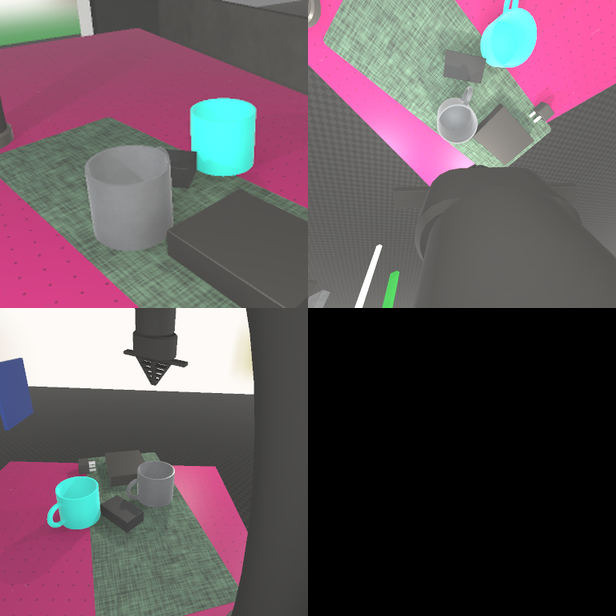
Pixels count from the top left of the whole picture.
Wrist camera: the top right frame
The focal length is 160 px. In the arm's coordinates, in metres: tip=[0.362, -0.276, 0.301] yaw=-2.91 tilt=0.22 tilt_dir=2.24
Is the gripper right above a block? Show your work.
Block: pixel (463, 66)
Where the gripper would land: (455, 106)
Gap right in the image ≈ 0.019 m
Gap up in the image ≈ 0.086 m
Image right, in the arm's axes = (cos(yaw), sin(yaw)) = (cos(-2.91), sin(-2.91)) = (-0.973, -0.230)
Image up, in the arm's axes = (-sin(yaw), cos(yaw)) = (0.230, -0.973)
Move = gap right · image right + gap up · image up = 0.019 · (-0.973, -0.230) + 0.086 · (0.230, -0.973) = (0.001, -0.088) m
New position = tip + move = (0.362, -0.276) + (0.001, -0.088) = (0.363, -0.364) m
Distance to move = √(0.001² + (-0.088)²) = 0.088 m
Lined up (within 0.02 m)? 0.088 ≥ 0.02, so no
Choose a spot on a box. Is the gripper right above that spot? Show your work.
Box: pixel (502, 135)
Where the gripper would land: (455, 106)
Gap right in the image ≈ 0.122 m
Gap up in the image ≈ -0.074 m
Image right, in the arm's axes = (cos(yaw), sin(yaw)) = (cos(-2.91), sin(-2.91)) = (-0.973, -0.230)
Image up, in the arm's axes = (-sin(yaw), cos(yaw)) = (0.230, -0.973)
Move = gap right · image right + gap up · image up = 0.122 · (-0.973, -0.230) + (-0.074) · (0.230, -0.973) = (-0.136, 0.044) m
New position = tip + move = (0.362, -0.276) + (-0.136, 0.044) = (0.226, -0.232) m
Distance to move = √((-0.136)² + 0.044²) = 0.143 m
Lined up (within 0.02 m)? 0.143 ≥ 0.02, so no
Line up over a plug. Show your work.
Plug: pixel (542, 112)
Where the gripper would land: (455, 106)
Gap right in the image ≈ 0.221 m
Gap up in the image ≈ -0.017 m
Image right, in the arm's axes = (cos(yaw), sin(yaw)) = (cos(-2.91), sin(-2.91)) = (-0.973, -0.230)
Image up, in the arm's axes = (-sin(yaw), cos(yaw)) = (0.230, -0.973)
Move = gap right · image right + gap up · image up = 0.221 · (-0.973, -0.230) + (-0.017) · (0.230, -0.973) = (-0.219, -0.034) m
New position = tip + move = (0.362, -0.276) + (-0.219, -0.034) = (0.143, -0.310) m
Distance to move = √((-0.219)² + (-0.034)²) = 0.222 m
Lined up before the move (within 0.02 m)? 0.222 ≥ 0.02, so no
